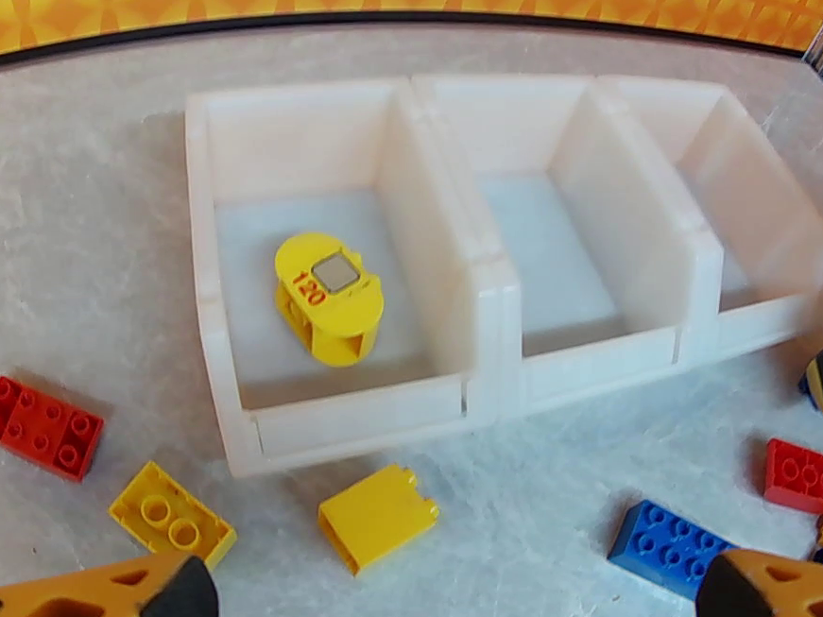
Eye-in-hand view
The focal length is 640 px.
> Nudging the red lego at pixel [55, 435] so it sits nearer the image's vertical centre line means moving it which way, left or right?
right
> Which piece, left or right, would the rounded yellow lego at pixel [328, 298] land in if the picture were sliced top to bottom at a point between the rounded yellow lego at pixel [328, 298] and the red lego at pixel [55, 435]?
right
